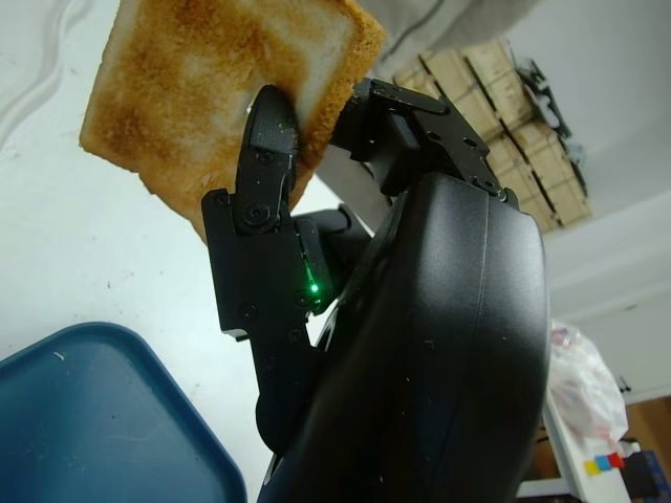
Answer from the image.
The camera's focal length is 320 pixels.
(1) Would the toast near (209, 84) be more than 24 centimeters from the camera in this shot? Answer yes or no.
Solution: no
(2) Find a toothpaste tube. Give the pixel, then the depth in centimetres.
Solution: no toothpaste tube in this image
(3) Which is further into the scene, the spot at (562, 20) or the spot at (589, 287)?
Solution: spot at (589, 287)
